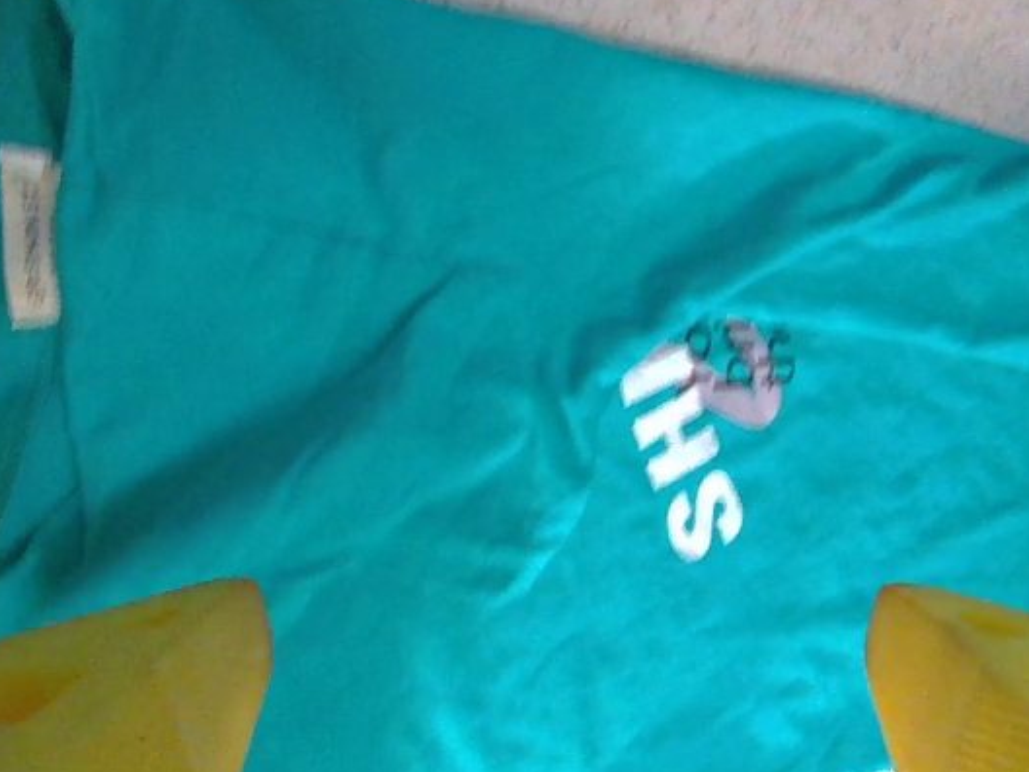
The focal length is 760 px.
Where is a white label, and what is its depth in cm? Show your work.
Location: (30, 170)
Edge pixels: (29, 149), (29, 328)
Apparent span = 328 - 149 = 179 px
Physical span ≈ 4.7 cm
Depth = focal length * physical span / apparent span = 760 * 4.7 / 179 = 20.0 cm
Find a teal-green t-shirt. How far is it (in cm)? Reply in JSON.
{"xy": [570, 365], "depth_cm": 25.9}
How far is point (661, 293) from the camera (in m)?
0.279
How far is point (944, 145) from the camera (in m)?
0.355
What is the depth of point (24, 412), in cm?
19.3
